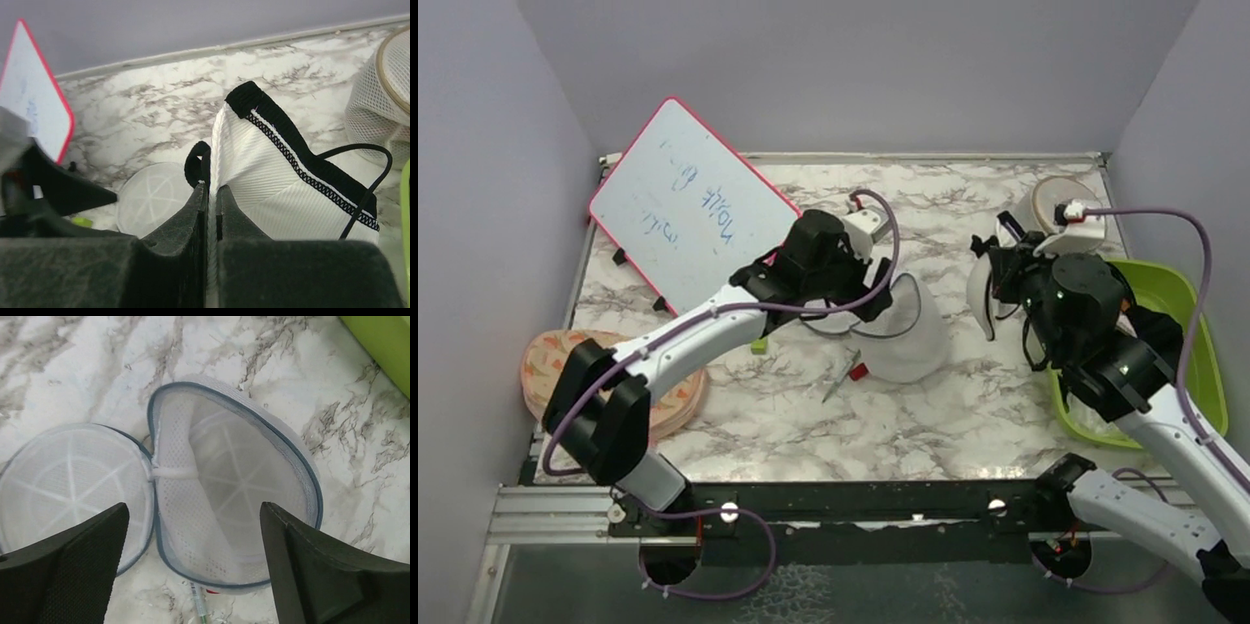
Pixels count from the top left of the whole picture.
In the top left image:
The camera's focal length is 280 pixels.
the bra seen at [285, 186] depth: 5.9in
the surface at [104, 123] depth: 26.2in
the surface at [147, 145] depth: 23.2in
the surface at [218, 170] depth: 5.4in
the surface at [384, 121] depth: 14.4in
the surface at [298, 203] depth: 6.0in
